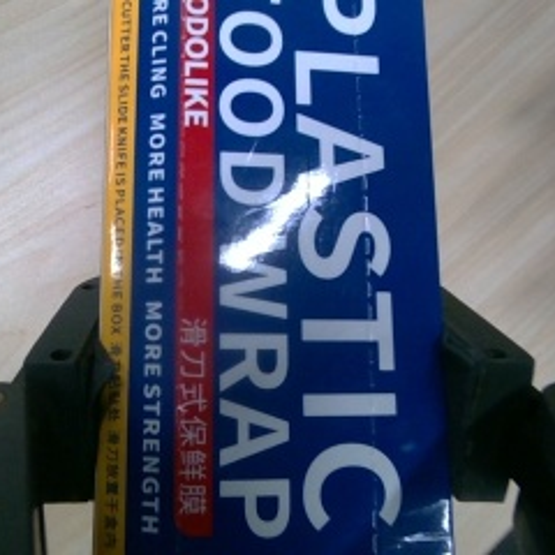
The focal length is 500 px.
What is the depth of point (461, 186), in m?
0.260
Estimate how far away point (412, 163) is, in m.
0.086
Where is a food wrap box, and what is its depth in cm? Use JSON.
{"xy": [274, 445], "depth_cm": 7.7}
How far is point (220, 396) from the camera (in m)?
0.078
